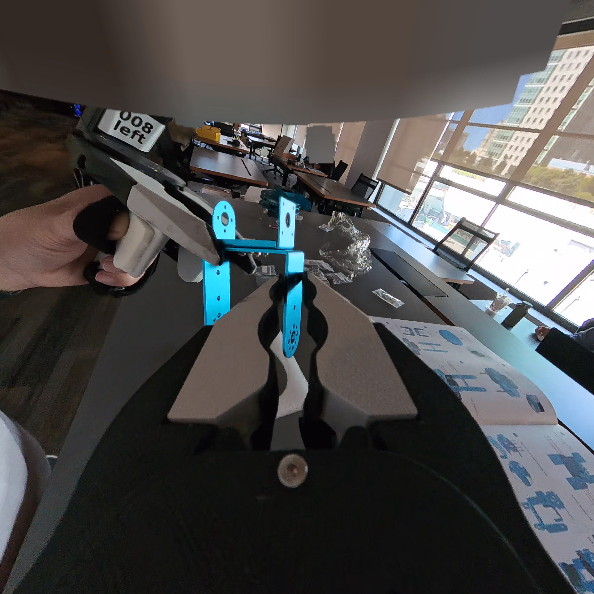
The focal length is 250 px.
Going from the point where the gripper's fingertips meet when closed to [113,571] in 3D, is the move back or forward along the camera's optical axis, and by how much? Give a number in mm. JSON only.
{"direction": "back", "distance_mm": 115}

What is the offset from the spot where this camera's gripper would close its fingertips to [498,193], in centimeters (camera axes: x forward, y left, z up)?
(310.9, -263.6, 133.7)

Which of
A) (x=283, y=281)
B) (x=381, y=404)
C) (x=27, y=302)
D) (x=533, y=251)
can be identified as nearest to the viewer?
(x=381, y=404)

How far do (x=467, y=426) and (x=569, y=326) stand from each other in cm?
382.1

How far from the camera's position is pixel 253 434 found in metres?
0.240

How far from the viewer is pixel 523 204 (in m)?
3.008

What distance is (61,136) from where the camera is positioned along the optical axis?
453.3 cm

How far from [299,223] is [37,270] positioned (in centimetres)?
68.2

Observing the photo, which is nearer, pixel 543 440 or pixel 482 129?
pixel 543 440

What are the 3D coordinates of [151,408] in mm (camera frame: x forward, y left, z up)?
(66, 38, -30)

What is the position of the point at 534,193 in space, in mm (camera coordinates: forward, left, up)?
(2915, -2777, 1214)

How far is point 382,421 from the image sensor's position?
2.49 inches

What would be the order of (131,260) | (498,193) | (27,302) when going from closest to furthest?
1. (131,260)
2. (27,302)
3. (498,193)

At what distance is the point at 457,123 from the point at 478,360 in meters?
4.768

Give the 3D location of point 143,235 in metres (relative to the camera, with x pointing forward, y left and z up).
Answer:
(0.150, 0.092, 0.037)

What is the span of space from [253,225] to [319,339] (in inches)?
24.69

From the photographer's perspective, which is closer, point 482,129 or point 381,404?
point 381,404

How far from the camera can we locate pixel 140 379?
256 mm

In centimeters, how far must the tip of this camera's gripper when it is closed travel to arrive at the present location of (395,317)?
38.8

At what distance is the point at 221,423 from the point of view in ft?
0.207

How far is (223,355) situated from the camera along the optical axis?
0.268 ft

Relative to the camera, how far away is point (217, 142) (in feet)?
11.843

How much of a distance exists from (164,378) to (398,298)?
55.0cm

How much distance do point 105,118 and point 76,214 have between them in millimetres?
82

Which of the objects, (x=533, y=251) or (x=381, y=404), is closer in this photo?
(x=381, y=404)

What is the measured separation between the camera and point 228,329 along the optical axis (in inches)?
3.64

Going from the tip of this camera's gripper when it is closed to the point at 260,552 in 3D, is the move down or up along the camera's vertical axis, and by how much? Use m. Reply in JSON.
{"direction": "down", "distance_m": 0.054}
